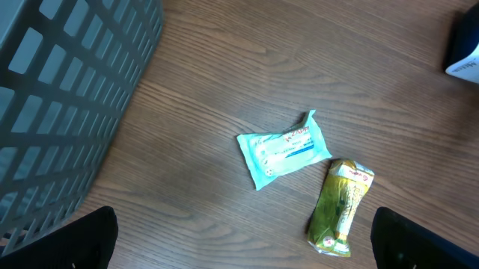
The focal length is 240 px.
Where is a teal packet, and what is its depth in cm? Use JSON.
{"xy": [278, 152], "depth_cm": 35.0}
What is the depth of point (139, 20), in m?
0.266
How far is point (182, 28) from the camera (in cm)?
37.6
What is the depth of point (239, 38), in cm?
38.4
